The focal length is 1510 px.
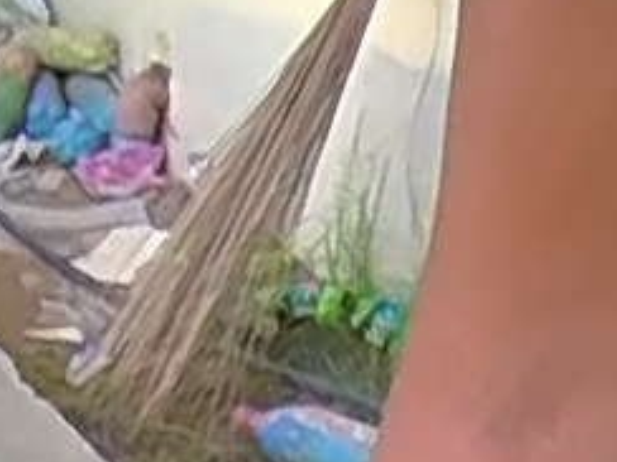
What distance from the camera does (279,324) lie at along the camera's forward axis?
6.366ft

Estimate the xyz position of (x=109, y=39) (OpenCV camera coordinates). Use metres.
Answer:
(-0.374, -0.363, 2.823)

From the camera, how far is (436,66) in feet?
6.338

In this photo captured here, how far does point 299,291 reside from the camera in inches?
81.53

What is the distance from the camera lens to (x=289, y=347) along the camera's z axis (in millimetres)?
1930

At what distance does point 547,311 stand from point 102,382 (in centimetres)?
161.1

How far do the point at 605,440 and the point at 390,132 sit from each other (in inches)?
68.46

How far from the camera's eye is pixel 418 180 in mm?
2043

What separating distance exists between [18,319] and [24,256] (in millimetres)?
201

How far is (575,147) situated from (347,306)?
1802 millimetres

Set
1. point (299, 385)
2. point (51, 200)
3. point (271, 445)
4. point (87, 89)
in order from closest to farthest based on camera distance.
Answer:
point (271, 445)
point (299, 385)
point (51, 200)
point (87, 89)

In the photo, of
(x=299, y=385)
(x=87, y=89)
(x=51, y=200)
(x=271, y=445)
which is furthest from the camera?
(x=87, y=89)

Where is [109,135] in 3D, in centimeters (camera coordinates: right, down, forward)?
(-35.6, -17.2, 268.5)

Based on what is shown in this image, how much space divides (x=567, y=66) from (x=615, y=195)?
0.088ft

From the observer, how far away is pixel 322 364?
6.397 ft

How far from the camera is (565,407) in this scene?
0.309 m

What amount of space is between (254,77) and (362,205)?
68.3cm

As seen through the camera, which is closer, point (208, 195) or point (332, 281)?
point (208, 195)

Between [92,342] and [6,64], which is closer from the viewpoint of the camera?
[92,342]

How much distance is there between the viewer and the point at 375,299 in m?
2.067

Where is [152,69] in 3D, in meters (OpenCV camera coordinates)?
(-0.285, -0.297, 2.746)

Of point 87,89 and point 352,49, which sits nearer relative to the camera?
point 352,49

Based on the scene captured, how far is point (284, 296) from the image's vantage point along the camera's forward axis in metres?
2.055
